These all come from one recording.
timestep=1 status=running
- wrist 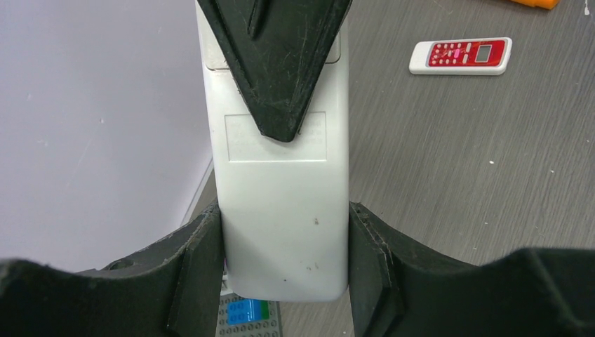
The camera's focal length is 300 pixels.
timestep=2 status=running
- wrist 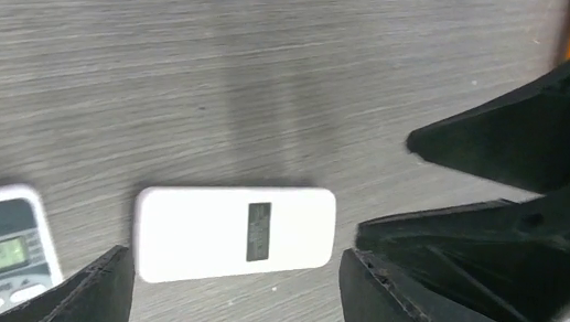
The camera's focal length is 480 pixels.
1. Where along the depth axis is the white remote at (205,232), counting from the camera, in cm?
27.3
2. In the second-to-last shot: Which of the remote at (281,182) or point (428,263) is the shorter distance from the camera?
point (428,263)
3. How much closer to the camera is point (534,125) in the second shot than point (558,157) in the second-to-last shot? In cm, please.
12.1
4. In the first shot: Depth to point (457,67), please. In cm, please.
44.3
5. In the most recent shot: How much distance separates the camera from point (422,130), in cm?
26.5
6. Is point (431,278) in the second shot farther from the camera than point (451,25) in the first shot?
no
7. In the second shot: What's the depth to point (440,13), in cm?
39.3
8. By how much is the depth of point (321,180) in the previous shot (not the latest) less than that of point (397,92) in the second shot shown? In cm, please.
26.0
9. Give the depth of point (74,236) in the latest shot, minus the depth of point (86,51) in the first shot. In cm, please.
-24.3
